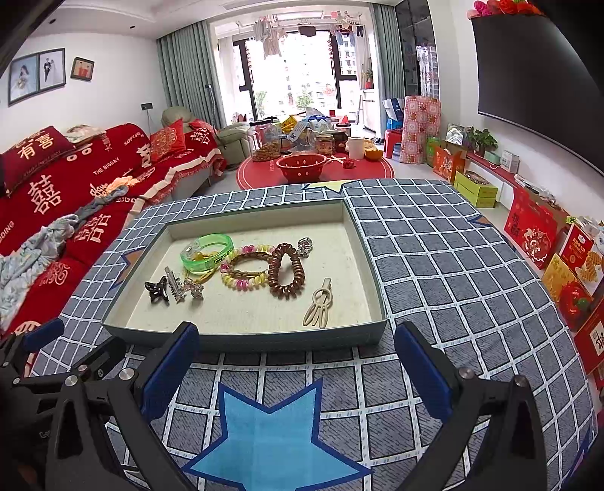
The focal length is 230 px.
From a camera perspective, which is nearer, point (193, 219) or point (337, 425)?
point (337, 425)

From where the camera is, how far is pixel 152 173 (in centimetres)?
132.5

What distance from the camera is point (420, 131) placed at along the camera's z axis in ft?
6.351

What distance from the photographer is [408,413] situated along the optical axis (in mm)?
130

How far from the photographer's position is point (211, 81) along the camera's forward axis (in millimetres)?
2393

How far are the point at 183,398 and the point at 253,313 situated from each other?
0.109 metres

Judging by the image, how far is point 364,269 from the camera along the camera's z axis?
0.766 ft

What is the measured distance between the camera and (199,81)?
2347 millimetres

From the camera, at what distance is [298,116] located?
143.3 cm

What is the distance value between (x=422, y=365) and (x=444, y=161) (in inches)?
93.62

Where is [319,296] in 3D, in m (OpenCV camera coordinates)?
(0.023, 0.039, 0.232)

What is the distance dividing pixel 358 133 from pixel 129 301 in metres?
4.288

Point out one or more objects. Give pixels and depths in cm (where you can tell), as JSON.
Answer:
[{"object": "grey checked cloth", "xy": [453, 264], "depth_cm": 24.1}, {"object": "shallow grey-green tray", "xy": [245, 342], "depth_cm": 17.4}, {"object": "blue star", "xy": [272, 434], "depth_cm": 13.4}, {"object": "brown coil hair tie", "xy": [286, 275]}, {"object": "pastel coil hair tie", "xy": [244, 284]}, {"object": "silver clip", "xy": [174, 289], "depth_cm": 25.2}]

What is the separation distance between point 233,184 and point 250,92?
115.82 inches

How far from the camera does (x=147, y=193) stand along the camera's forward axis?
3.551 feet

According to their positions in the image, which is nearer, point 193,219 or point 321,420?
point 321,420

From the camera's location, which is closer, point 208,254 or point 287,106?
point 208,254

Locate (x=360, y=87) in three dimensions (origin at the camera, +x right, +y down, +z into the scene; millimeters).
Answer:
(1253, -3290, 3483)
